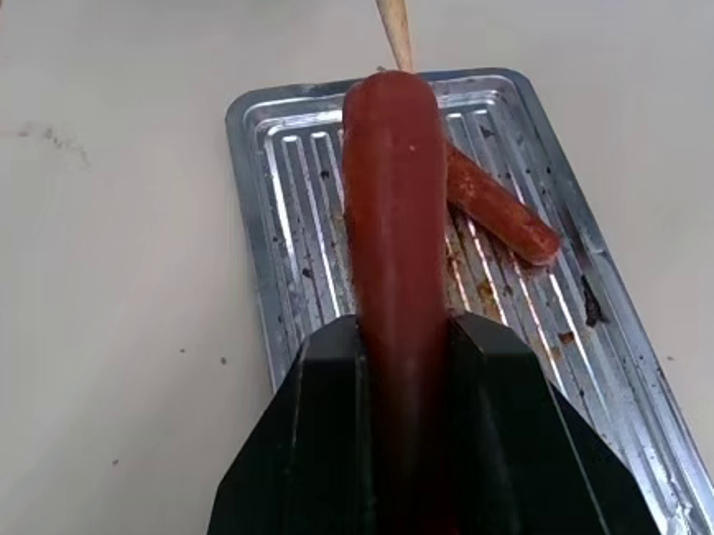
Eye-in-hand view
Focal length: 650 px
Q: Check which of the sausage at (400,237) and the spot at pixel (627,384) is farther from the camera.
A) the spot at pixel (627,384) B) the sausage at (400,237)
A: A)
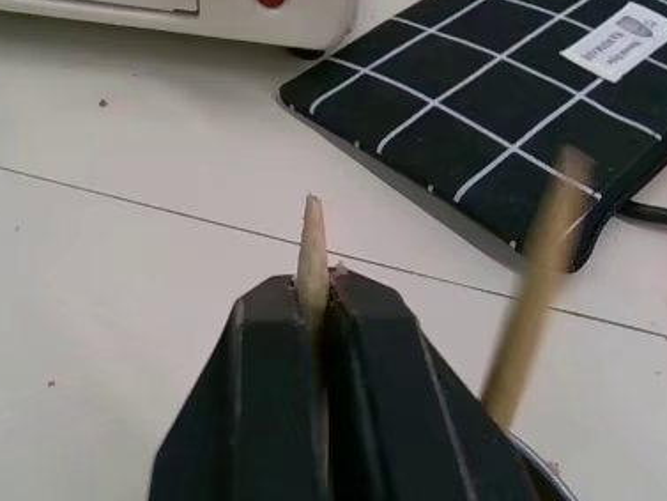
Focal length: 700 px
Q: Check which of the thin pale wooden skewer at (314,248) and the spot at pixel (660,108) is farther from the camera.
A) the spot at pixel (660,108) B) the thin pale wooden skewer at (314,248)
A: A)
